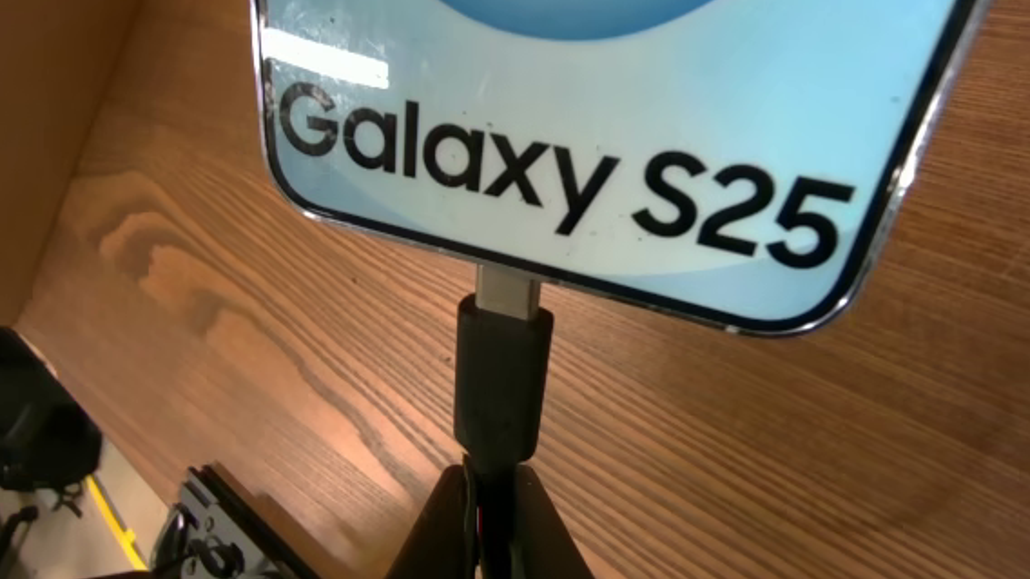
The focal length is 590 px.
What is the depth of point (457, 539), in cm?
6.8
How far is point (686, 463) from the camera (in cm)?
31.0
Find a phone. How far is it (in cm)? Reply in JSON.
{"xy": [624, 122], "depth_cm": 5.8}
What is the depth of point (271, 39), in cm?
6.9
